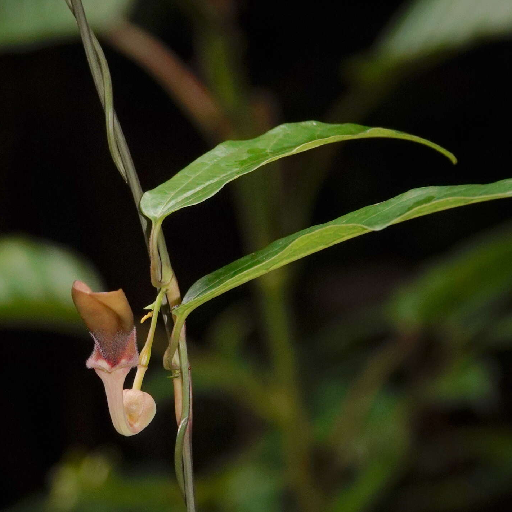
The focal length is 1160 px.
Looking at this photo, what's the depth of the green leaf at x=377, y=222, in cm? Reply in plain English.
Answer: The green leaf at x=377, y=222 sits about 23.7 centimetres away.
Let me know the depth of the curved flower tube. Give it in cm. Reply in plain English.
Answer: Around 23.3 centimetres.
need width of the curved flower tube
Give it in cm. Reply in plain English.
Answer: That'd be about 1.1 centimetres.
